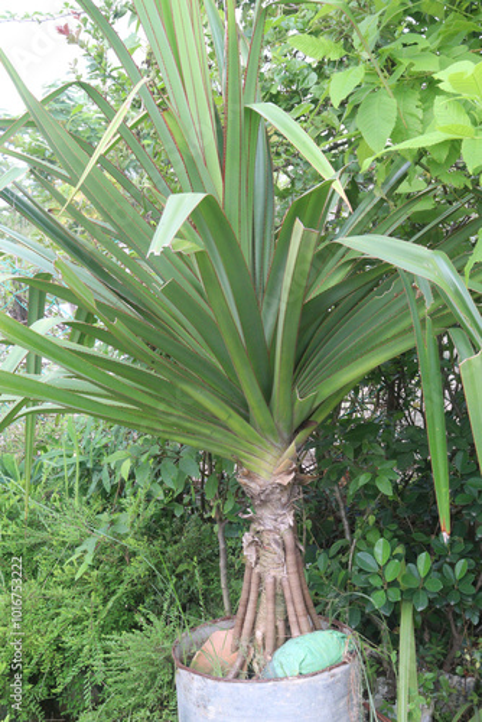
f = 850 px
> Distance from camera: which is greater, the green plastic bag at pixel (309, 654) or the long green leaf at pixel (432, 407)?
green plastic bag
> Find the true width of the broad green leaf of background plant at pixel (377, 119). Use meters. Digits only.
0.079
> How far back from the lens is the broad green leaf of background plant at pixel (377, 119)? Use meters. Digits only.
1.790
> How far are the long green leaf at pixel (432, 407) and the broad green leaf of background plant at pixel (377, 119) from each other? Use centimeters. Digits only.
61.7
